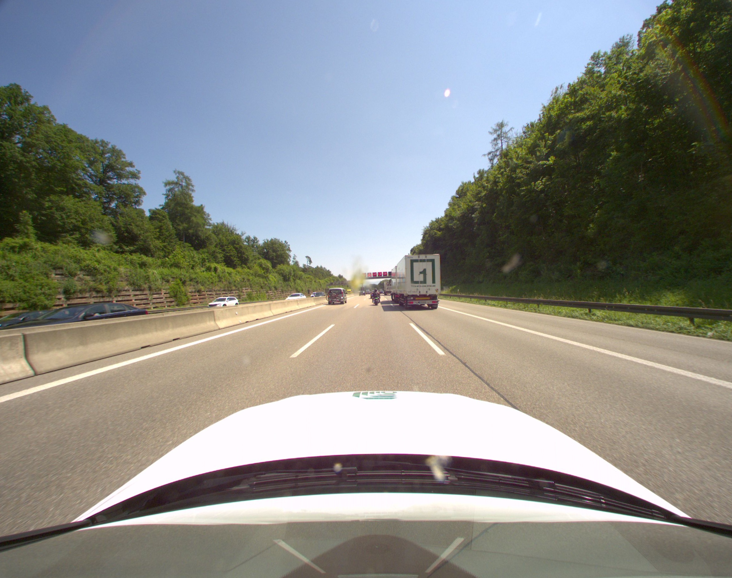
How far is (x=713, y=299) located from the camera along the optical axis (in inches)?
393

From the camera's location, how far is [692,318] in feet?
27.9

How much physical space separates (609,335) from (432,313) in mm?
9051

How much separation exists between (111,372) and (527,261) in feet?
118

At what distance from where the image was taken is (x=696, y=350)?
615cm

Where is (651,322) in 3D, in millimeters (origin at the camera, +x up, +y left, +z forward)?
(-1195, -9620, 9385)

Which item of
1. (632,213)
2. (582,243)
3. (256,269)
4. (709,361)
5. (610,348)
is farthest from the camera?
(256,269)

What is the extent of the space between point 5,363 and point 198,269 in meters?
50.4

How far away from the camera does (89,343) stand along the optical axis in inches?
250

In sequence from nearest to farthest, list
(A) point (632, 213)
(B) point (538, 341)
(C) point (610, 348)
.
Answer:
(C) point (610, 348)
(B) point (538, 341)
(A) point (632, 213)

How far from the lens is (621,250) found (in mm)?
19345

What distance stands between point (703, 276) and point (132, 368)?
2060 cm

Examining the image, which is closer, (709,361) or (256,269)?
(709,361)

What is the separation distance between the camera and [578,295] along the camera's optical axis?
1638cm

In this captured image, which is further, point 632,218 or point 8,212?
point 8,212

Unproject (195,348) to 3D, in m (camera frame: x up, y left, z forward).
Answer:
(-1.67, 4.90, 7.63)

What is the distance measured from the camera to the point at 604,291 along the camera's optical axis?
50.4 feet

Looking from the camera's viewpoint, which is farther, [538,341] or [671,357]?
[538,341]

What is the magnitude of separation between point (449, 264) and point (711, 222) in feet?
183

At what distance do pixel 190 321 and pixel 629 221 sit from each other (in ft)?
81.3

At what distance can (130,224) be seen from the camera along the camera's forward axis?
5503cm

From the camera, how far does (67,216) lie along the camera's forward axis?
4074 centimetres

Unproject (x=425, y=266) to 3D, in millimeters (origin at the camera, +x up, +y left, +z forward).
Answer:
(1462, -3866, 19442)
